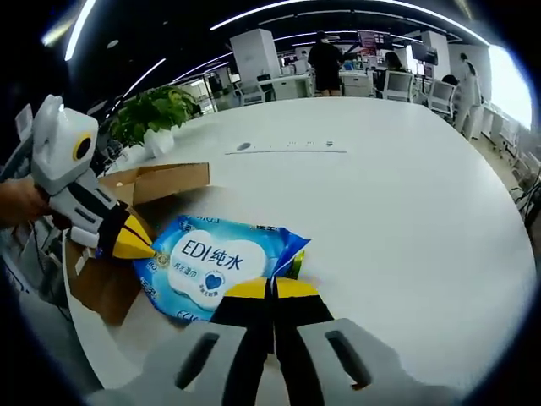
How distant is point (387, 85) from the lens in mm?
1514

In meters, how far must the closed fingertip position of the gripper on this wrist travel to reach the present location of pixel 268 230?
0.045

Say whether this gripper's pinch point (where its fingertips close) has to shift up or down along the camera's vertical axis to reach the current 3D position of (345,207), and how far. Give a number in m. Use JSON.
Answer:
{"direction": "up", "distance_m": 0.046}

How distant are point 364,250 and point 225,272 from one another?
14.0 cm

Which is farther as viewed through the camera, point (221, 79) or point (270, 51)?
point (221, 79)

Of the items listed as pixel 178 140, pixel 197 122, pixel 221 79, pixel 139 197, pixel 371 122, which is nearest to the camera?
pixel 139 197

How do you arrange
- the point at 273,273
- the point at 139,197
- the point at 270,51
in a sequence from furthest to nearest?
the point at 270,51, the point at 139,197, the point at 273,273

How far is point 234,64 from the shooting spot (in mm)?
4468

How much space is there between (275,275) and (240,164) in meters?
0.287

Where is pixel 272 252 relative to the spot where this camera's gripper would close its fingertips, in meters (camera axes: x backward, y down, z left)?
(-0.012, -0.013, 0.010)

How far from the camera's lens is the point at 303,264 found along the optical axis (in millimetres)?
173

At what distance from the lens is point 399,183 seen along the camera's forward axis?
22.1 cm

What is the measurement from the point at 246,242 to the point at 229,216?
107mm

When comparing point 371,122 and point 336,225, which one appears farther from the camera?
point 371,122

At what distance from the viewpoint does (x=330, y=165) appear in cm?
29.4

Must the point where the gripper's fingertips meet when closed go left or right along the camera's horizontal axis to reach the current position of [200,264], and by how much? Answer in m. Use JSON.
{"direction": "left", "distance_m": 0.075}

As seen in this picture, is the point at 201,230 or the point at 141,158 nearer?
the point at 201,230

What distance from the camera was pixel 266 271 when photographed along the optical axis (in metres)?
0.128

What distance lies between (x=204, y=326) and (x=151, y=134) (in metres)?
0.741

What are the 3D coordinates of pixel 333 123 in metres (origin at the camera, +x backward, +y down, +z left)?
(-0.444, -0.213, -0.174)

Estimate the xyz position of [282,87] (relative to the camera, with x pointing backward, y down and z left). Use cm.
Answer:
(-257.8, -190.0, -19.7)

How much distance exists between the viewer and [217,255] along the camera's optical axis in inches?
5.91

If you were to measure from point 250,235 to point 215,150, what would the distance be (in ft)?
1.267

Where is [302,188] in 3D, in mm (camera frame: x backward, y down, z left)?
(-264, -18, -46)

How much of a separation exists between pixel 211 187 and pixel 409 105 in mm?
873

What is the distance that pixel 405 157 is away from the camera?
26.5 cm

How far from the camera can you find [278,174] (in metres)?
0.305
